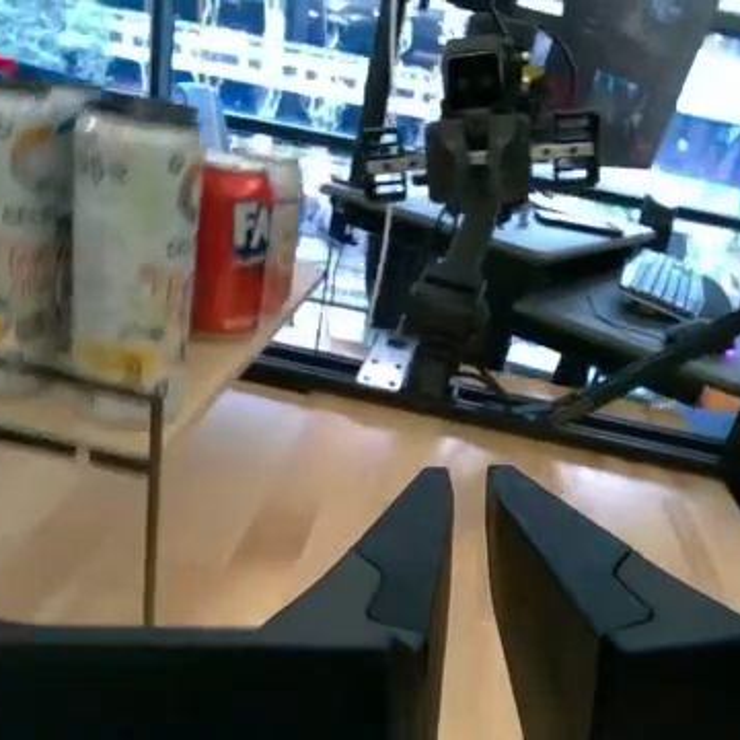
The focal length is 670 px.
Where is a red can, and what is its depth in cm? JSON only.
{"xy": [235, 192], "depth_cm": 42.6}
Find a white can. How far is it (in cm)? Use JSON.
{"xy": [138, 134], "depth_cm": 28.7}
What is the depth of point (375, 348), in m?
0.858
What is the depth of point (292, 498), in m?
0.569
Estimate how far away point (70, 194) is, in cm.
33.8
